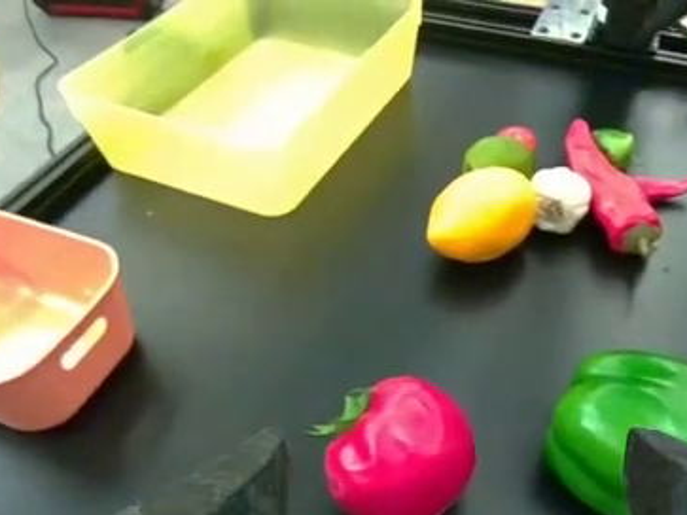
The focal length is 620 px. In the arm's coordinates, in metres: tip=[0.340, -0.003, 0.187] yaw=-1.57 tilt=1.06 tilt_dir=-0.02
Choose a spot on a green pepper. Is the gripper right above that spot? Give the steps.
Green pepper: pixel (636, 389)
Spot straight below the gripper: below the picture
Error right in the picture ≈ 0.094 m
Error up in the picture ≈ 0.104 m
Picture right, in the arm's axes = (cos(yaw), sin(yaw)) = (cos(-1.57), sin(-1.57)) = (0.001, -1.000)
Picture up, in the arm's axes = (-sin(yaw), cos(yaw)) = (1.000, 0.001)
Move = error right · picture right + error up · picture up = 0.094 · (0.001, -1.000) + 0.104 · (1.000, 0.001) = (0.104, -0.094) m
New position = tip + move = (0.340, -0.003) + (0.104, -0.094) = (0.444, -0.097) m
Distance to move = √(0.104² + (-0.094)²) = 0.140 m
Lined up (within 0.02 m)? 0.140 ≥ 0.02, so no
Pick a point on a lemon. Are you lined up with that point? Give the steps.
Lemon: pixel (485, 207)
Spot straight below the gripper: below the picture
Error right in the picture ≈ 0.042 m
Error up in the picture ≈ 0.254 m
Picture right, in the arm's axes = (cos(yaw), sin(yaw)) = (cos(-1.57), sin(-1.57)) = (0.001, -1.000)
Picture up, in the arm's axes = (-sin(yaw), cos(yaw)) = (1.000, 0.001)
Move = error right · picture right + error up · picture up = 0.042 · (0.001, -1.000) + 0.254 · (1.000, 0.001) = (0.254, -0.042) m
New position = tip + move = (0.340, -0.003) + (0.254, -0.042) = (0.594, -0.045) m
Distance to move = √(0.254² + (-0.042)²) = 0.257 m
Lined up (within 0.02 m)? 0.257 ≥ 0.02, so no
